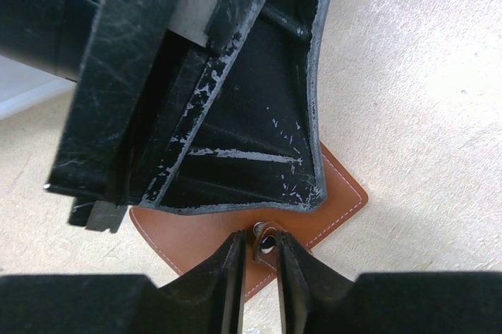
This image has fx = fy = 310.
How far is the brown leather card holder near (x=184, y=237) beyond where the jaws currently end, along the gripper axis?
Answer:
1.0 cm
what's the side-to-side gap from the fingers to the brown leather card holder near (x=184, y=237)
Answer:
left 4.5 cm
